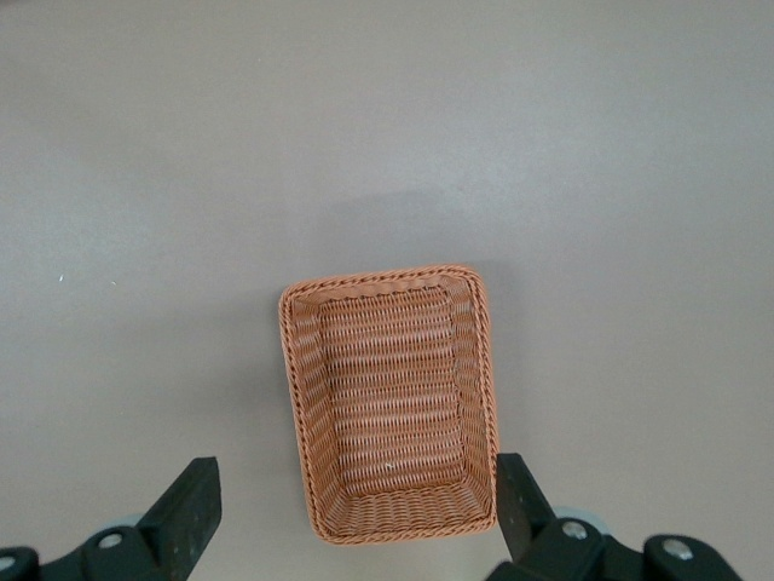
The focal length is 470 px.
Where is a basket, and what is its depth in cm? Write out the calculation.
Pixel: (388, 360)
Endpoints: (379, 273), (408, 539)
Span in the image = √((408 − 379)² + (539 − 273)²) = 268 px
Actual span ≈ 33.0 cm
Depth = focal length × actual span / span in the image = 470 × 33.0 / 268 = 57.9 cm
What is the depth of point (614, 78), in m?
0.556
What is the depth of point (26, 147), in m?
0.591
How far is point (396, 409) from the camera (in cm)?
62.0
